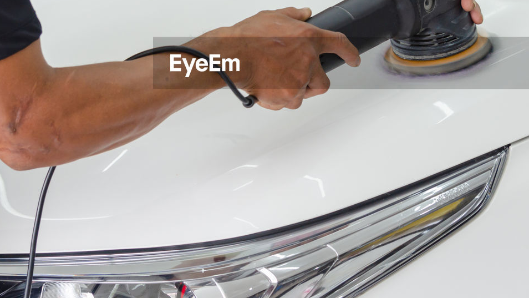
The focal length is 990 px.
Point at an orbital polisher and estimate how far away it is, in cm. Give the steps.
Pixel: (407, 23)
Opposite edges: (309, 19), (488, 39)
Size in the image = sqrt((488 - 309)**2 + (39 - 19)**2) = 180 px
Real size ~ 22.0 cm
Depth = focal length * real size / size in the image = 990 * 22.0 / 180 = 121.0 cm
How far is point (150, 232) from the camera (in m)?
1.111
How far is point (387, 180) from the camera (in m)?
1.098
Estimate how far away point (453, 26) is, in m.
1.213
